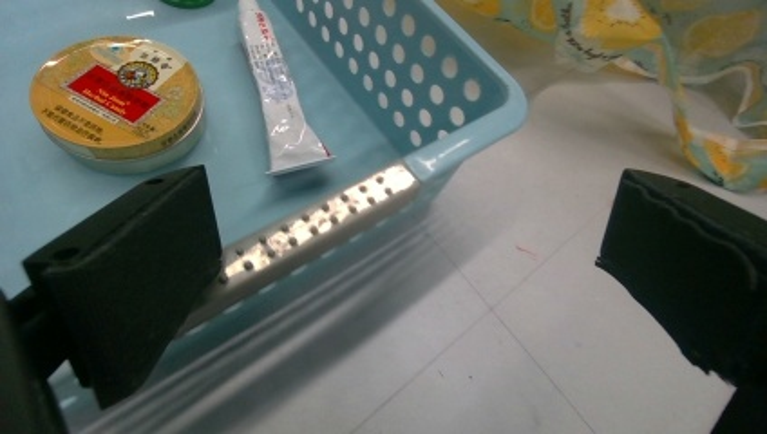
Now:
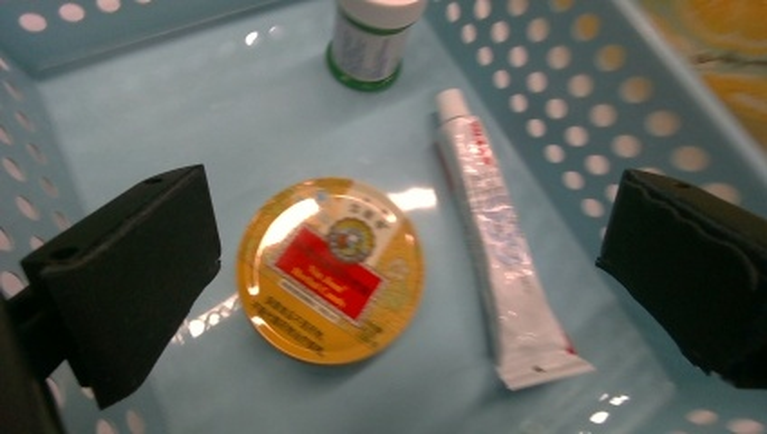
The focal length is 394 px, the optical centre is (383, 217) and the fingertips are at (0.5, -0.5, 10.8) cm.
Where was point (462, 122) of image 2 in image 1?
[250, 13]
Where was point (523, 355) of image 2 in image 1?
[288, 162]
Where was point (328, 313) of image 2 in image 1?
[110, 118]
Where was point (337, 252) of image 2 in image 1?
[125, 81]
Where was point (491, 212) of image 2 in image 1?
[266, 67]
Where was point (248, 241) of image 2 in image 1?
[45, 71]
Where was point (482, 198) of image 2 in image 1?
[259, 59]
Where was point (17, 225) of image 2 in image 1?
out of view
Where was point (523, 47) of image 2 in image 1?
out of view
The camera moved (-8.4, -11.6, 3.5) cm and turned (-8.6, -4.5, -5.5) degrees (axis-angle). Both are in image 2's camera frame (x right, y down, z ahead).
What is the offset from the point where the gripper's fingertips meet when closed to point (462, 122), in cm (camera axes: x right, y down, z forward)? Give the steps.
Same point in image 1: (250, 13)
Lens distortion: small
With the camera's turn undone = (250, 13) rotated by (8.6, 4.5, 5.5) degrees = (297, -75)
Parallax in y = -75 - 122 = -197 px
Pixels from centre = -75 - 217 = -292 px
Depth = (focal length × move down - pixels from centre × move ahead) / parallax = (394 × (-11.6) - (-292) × 3.5) / (-197) = (-4570.4 - (-1022)) / (-197) = -3548.4 / (-197) = 18.0 cm
Right of the camera = (x - centre x) × depth / focal length = (462 - 383) × 18.0 / 394 = 3.6 cm
Down from the camera = (y - centre y) × depth / focal length = (122 - 217) × 18.0 / 394 = -4.3 cm
From the fingertips = (right, down, depth) - fingertips = (3.6, -4.3, 18.0) - (0.5, -0.5, 10.8) = (3.1, -3.8, 7.2) cm
Between the fingers? no
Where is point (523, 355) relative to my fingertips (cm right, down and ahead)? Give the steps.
Same point in image 1: (288, 162)
Lens distortion: small
With the camera's turn undone = (288, 162) rotated by (8.6, 4.5, 5.5) degrees = (326, 94)
Parallax in y = 94 - 355 = -261 px
Pixels from centre = 94 - 217 = -123 px
Depth = (focal length × move down - pixels from centre × move ahead) / parallax = (394 × (-11.6) - (-123) × 3.5) / (-261) = (-4570.4 - (-430.5)) / (-261) = -4139.9 / (-261) = 15.9 cm
Right of the camera = (x - centre x) × depth / focal length = (523 - 383) × 15.9 / 394 = 5.6 cm
Down from the camera = (y - centre y) × depth / focal length = (355 - 217) × 15.9 / 394 = 5.6 cm
From the fingertips = (right, down, depth) - fingertips = (5.6, 5.6, 15.9) - (0.5, -0.5, 10.8) = (5.1, 6.1, 5.1) cm
Between the fingers? no
